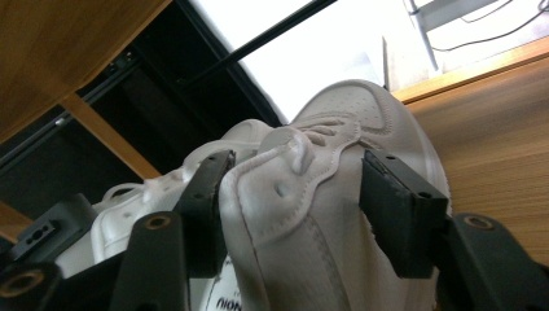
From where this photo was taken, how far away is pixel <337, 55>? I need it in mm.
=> 1684 mm
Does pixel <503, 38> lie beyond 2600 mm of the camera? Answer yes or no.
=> no
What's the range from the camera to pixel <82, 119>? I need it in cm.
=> 33.9 cm
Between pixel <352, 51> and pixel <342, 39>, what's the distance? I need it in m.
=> 0.094 m
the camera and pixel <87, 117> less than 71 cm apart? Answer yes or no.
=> yes
